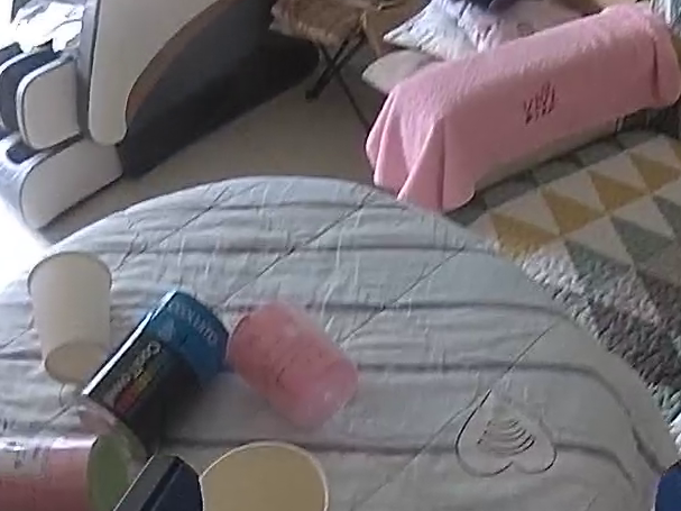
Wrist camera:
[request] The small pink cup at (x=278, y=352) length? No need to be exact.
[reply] 9 centimetres
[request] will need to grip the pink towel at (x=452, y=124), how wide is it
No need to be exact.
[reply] 19 centimetres
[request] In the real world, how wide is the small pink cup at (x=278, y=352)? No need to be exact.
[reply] 6 centimetres
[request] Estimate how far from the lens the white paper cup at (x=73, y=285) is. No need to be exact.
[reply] 49 centimetres
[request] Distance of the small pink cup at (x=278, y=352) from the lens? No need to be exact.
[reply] 44 centimetres
